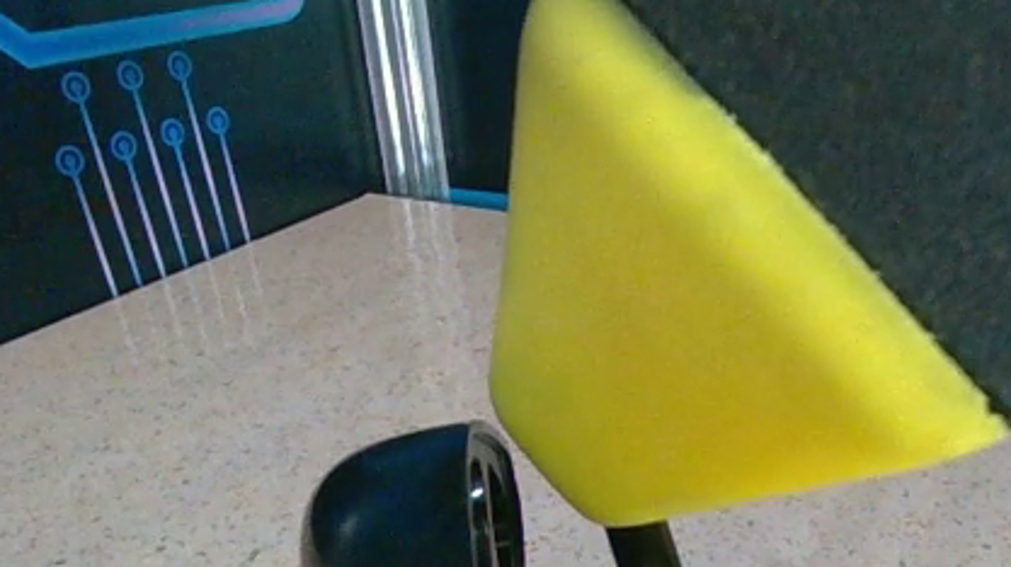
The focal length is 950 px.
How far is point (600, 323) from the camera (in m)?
0.060
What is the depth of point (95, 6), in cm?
55.1
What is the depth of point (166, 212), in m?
0.616
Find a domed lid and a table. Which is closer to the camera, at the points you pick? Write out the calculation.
Domed lid: at (410, 553), depth ≈ 6.6 cm
Table: at (163, 464), depth ≈ 41.7 cm
Comparison: 6.6 < 41.7
Answer: domed lid
